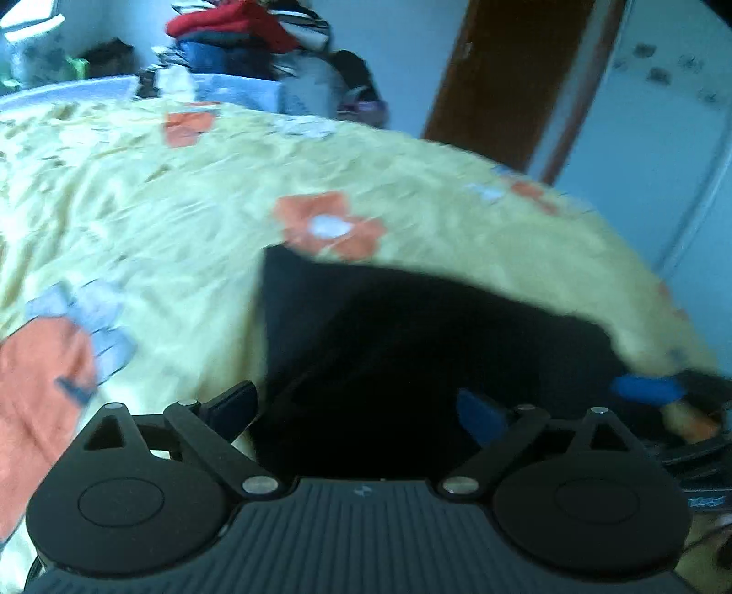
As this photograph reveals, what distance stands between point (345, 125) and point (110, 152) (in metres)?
0.38

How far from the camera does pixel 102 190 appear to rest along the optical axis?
236mm

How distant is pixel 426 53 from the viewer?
1.77 meters

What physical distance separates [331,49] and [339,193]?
6.823ft

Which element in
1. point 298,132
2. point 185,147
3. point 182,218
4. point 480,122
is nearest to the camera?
point 182,218

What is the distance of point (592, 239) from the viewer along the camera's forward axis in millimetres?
450

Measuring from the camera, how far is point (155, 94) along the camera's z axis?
0.56 meters

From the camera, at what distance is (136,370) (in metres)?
0.14

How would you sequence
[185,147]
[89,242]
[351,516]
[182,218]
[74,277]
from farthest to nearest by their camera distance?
1. [185,147]
2. [182,218]
3. [89,242]
4. [74,277]
5. [351,516]

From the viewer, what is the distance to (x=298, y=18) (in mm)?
1291

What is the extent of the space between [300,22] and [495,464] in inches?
79.47

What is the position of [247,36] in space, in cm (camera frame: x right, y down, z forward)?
(-51.9, -123.0, 111.9)

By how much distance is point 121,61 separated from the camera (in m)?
1.42

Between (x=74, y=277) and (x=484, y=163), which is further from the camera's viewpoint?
(x=484, y=163)

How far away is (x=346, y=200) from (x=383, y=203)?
41 millimetres

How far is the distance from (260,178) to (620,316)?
41.5 centimetres

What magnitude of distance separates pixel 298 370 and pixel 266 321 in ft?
0.13

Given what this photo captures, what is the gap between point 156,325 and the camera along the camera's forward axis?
0.537 feet

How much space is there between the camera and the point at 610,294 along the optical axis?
0.34 m

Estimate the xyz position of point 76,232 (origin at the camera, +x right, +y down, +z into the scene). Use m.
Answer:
(-0.224, -0.059, 0.193)

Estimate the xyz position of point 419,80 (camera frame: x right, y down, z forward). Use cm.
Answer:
(38.0, -152.0, 189.6)

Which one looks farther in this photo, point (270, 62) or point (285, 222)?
point (270, 62)

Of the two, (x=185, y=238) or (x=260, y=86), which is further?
(x=260, y=86)
